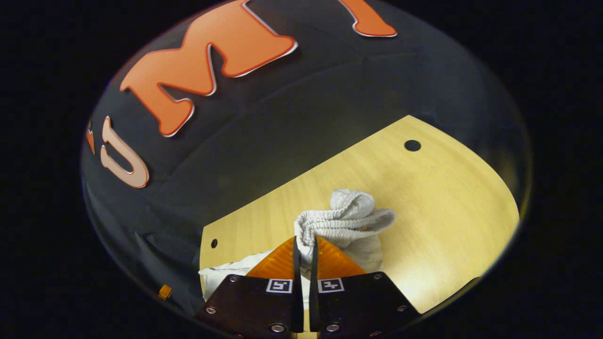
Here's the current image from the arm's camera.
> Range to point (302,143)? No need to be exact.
45 centimeters
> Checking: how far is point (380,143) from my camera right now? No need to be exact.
47 centimeters
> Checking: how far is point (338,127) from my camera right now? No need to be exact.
44 centimeters
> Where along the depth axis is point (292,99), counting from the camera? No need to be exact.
33 centimeters
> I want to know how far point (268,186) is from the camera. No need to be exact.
54 centimeters
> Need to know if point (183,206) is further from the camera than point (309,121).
Yes
